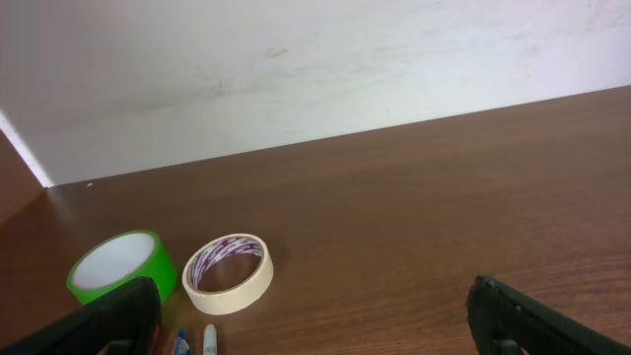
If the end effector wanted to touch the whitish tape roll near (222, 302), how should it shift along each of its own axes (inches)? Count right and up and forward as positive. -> (-3.5, -6.4, +5.7)
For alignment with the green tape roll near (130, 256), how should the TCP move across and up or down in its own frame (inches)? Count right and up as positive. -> (-8.3, -6.5)
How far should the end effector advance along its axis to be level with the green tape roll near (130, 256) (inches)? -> 8.4
